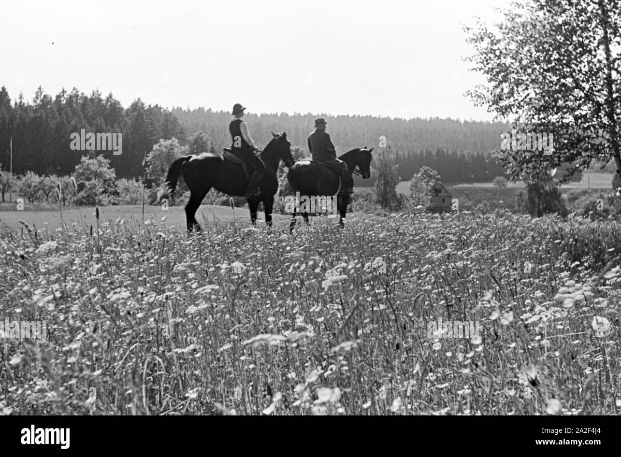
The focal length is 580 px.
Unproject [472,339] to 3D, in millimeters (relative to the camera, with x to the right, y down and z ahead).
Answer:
(1100, 755, 3943)

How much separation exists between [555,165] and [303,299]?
12.4 meters

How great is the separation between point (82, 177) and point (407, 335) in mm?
55640

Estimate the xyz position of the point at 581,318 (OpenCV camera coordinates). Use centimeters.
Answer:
(232, 77, 500)

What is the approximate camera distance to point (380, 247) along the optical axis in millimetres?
9352

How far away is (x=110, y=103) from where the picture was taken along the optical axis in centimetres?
6292

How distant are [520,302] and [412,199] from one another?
2678 inches

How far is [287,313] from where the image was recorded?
481 cm

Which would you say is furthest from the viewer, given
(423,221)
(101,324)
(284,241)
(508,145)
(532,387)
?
(508,145)

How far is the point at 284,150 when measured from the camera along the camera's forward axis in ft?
53.4

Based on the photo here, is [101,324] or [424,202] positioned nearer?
[101,324]

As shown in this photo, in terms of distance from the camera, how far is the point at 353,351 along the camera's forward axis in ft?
11.0

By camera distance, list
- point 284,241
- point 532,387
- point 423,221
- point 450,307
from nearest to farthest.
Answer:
point 532,387 → point 450,307 → point 284,241 → point 423,221

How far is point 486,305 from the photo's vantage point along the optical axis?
13.7ft

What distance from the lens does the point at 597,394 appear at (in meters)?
3.37

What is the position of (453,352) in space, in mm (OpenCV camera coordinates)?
(963, 838, 3919)

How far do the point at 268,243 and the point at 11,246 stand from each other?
4.13m

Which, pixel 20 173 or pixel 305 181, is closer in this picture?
pixel 305 181

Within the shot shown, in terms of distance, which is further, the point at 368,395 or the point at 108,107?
the point at 108,107

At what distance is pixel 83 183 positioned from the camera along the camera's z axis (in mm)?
42375

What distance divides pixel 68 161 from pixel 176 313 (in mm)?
57765

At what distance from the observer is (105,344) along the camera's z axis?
345 centimetres

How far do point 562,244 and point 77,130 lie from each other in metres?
45.8
